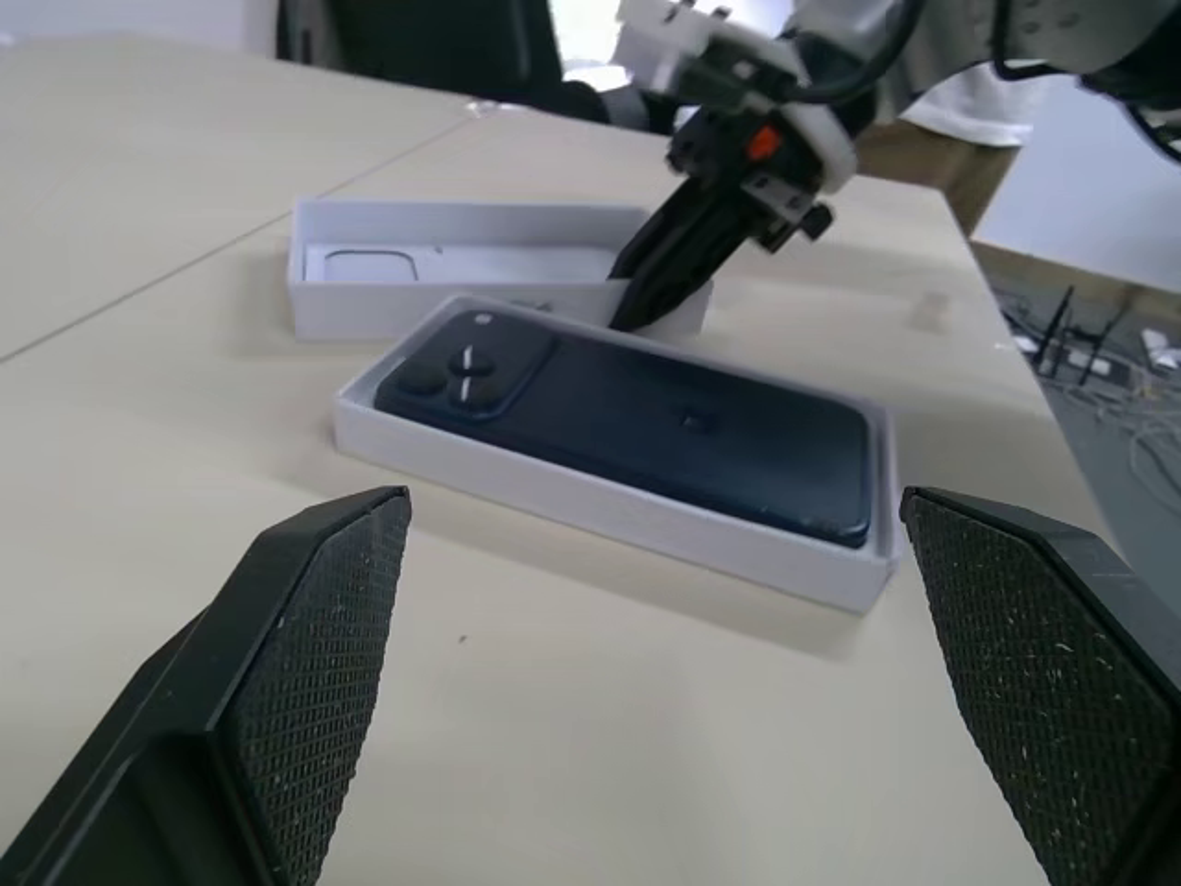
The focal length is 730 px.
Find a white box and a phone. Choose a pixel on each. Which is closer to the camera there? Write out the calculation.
White box: at (371, 266), depth ≈ 35.1 cm
Phone: at (550, 395), depth ≈ 23.8 cm
Comparison: 23.8 < 35.1
Closer to the camera: phone
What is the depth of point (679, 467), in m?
0.215
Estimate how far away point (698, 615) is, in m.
0.205
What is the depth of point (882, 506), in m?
0.224
